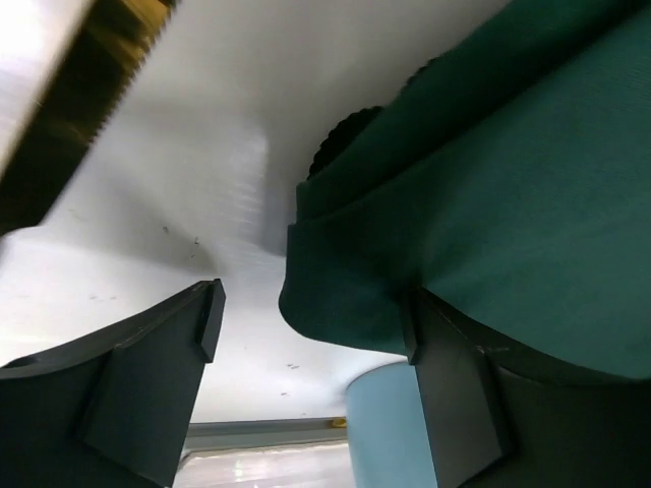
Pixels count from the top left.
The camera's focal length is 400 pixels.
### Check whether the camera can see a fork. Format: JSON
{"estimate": false}

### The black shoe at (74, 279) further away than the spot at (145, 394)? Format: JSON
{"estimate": null}

